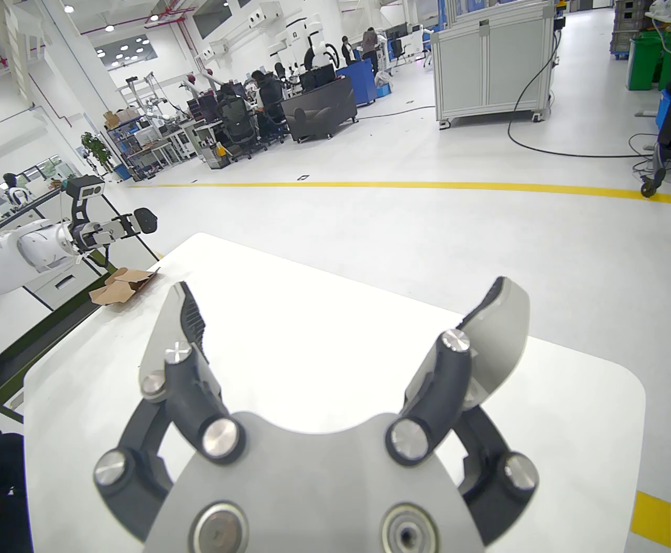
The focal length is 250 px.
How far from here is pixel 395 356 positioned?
0.322m

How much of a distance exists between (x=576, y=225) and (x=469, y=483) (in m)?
1.616

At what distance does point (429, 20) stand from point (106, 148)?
6.117 m

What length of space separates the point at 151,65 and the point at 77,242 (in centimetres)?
529.4

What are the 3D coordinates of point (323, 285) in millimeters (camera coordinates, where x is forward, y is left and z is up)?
(461, 19, -45)

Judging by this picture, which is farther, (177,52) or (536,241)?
(177,52)

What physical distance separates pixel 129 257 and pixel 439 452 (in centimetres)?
156.6

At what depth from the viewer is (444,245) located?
1335 millimetres

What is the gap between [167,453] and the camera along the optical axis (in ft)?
1.023

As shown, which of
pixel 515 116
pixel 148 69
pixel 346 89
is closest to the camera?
pixel 515 116

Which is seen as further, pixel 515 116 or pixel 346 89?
pixel 346 89

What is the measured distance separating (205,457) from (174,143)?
3895 mm

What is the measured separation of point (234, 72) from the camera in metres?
4.016

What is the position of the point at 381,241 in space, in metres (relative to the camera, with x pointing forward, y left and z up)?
(1.511, -0.290, 0.122)

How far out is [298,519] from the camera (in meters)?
0.043

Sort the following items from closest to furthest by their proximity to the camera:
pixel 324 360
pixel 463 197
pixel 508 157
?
pixel 324 360
pixel 463 197
pixel 508 157

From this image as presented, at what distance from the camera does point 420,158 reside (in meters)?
2.245

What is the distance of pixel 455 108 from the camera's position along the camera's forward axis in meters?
2.446

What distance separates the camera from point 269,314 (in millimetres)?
447

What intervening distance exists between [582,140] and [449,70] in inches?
51.36

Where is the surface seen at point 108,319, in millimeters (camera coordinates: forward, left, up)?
(585, 564, -148)

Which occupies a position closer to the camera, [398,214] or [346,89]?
[398,214]

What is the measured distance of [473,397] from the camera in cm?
7.3
